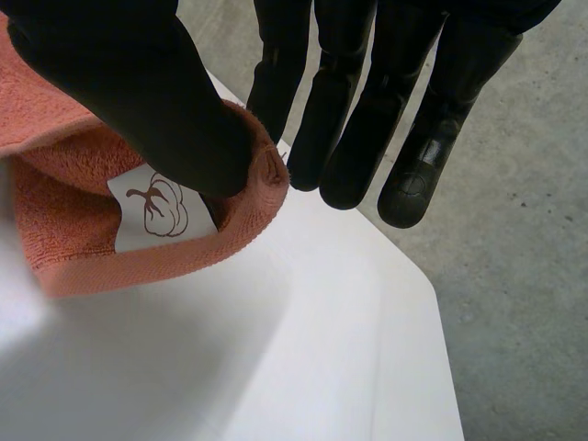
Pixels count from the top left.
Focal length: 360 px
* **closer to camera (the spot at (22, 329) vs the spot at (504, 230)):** The spot at (22, 329)
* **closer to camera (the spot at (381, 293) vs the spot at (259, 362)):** The spot at (259, 362)
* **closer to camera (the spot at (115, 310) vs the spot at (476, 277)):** The spot at (115, 310)
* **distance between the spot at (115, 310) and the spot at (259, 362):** 10 cm
